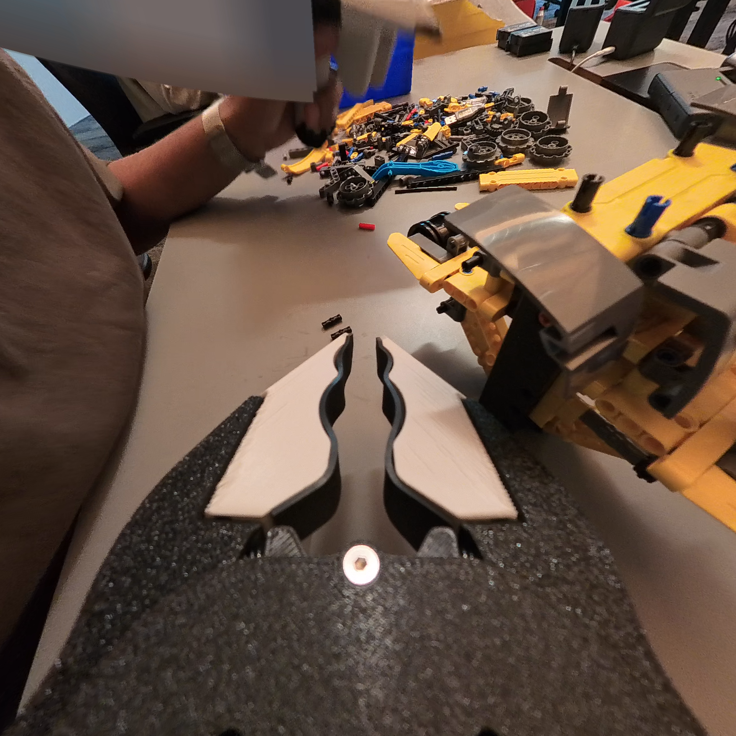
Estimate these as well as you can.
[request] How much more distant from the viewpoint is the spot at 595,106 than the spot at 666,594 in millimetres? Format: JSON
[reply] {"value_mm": 258}
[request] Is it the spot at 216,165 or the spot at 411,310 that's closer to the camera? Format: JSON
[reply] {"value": "spot at 411,310"}
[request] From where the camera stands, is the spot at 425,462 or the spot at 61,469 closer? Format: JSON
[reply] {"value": "spot at 425,462"}
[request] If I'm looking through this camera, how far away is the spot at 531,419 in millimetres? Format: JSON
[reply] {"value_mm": 169}
